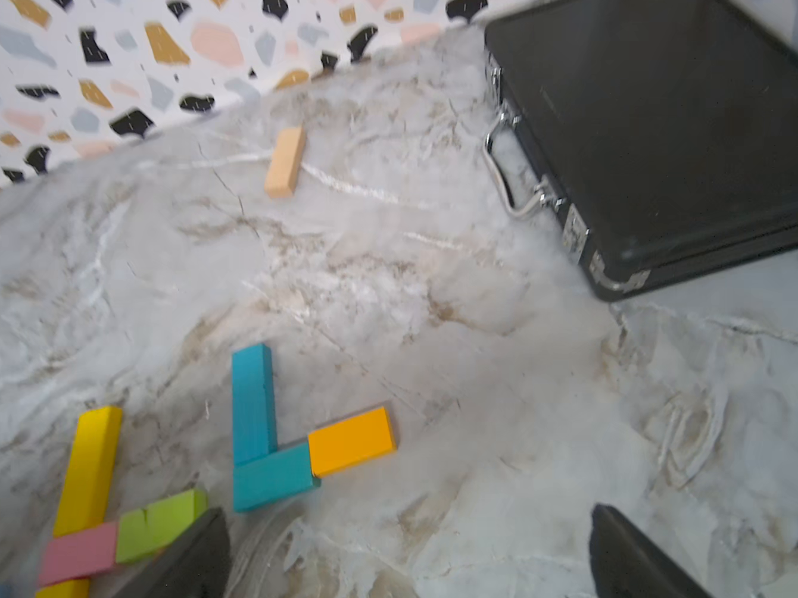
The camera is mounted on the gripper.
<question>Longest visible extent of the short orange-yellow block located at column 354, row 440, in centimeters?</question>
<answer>Maybe 6.1 centimeters.</answer>
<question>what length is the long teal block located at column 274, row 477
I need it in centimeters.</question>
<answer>Roughly 5.9 centimeters at its longest.</answer>
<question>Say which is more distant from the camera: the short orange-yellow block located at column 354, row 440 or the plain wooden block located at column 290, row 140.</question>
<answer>I think the plain wooden block.</answer>
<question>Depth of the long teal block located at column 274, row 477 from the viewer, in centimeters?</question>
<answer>Close to 28.6 centimeters.</answer>
